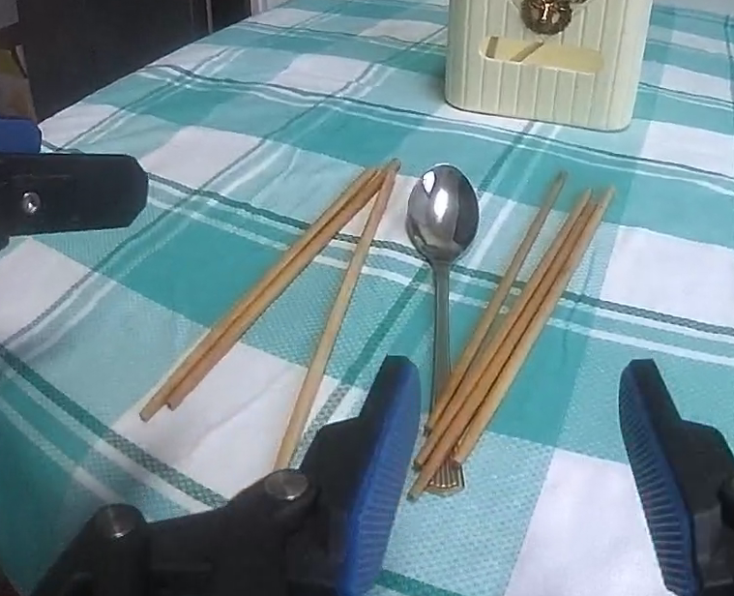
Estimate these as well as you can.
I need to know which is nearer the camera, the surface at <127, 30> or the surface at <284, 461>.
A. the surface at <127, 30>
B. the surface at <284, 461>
B
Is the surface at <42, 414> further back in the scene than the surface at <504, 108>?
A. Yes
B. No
B
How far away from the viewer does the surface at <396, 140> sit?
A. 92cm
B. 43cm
B
